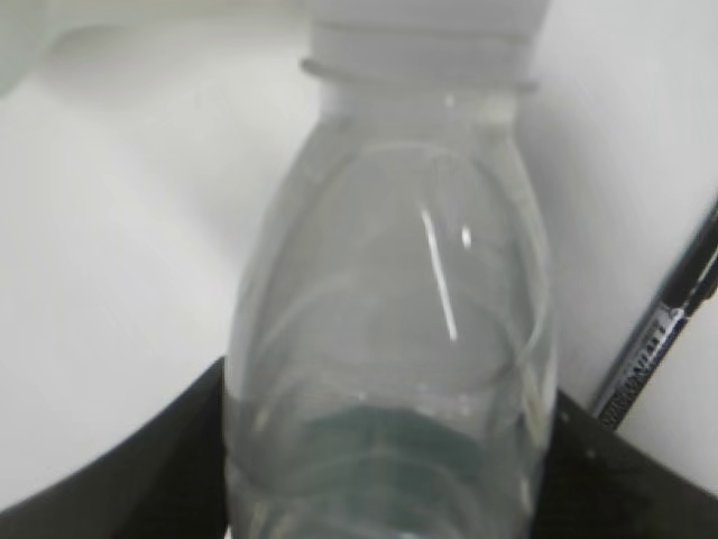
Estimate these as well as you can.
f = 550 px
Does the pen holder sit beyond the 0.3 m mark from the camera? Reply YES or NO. I can't find the pen holder in this picture.
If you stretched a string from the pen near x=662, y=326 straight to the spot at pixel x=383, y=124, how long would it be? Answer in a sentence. The Euclidean distance from the pen near x=662, y=326 to the spot at pixel x=383, y=124 measures 0.115 m.
